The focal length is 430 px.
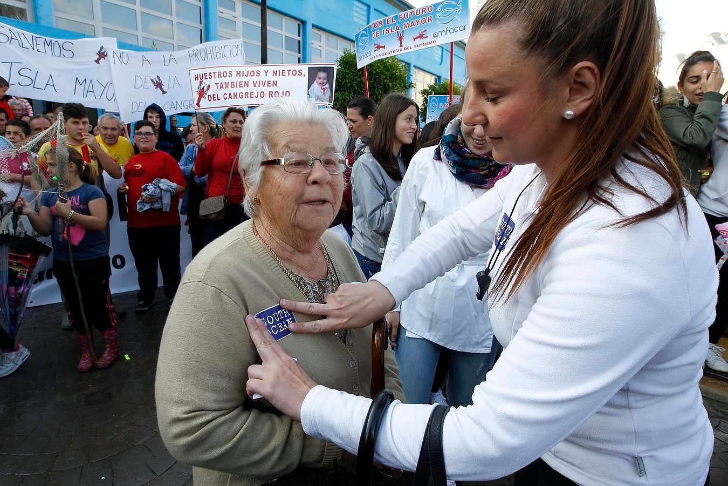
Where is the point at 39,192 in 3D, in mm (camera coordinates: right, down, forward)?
(-2846, -442, 3762)

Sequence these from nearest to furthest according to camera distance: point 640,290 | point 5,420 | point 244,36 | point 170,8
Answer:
point 640,290, point 5,420, point 170,8, point 244,36

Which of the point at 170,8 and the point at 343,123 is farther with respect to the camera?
the point at 170,8

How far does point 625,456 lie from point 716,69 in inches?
162

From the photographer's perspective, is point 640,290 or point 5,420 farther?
point 5,420

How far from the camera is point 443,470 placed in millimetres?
896

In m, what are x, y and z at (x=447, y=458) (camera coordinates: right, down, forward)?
(0.17, 0.45, 0.90)

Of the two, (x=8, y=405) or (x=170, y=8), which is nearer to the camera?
(x=8, y=405)

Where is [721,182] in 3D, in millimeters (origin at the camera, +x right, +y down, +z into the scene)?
(3225, -543, 3869)

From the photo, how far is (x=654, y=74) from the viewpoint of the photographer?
0.92 m

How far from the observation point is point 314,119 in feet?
5.24

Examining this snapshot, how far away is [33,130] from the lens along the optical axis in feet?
20.6

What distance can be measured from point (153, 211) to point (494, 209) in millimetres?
4736

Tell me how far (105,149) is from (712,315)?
6338mm

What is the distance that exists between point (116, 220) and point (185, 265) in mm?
1143

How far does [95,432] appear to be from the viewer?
10.2 feet

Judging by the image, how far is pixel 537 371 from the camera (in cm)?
83

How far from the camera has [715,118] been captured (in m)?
3.65

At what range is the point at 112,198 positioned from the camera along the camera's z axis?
581cm

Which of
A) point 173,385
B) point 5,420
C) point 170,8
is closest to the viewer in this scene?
point 173,385

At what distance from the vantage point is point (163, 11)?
1448cm

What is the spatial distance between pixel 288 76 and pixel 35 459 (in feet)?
17.0

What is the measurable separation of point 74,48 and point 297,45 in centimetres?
1575
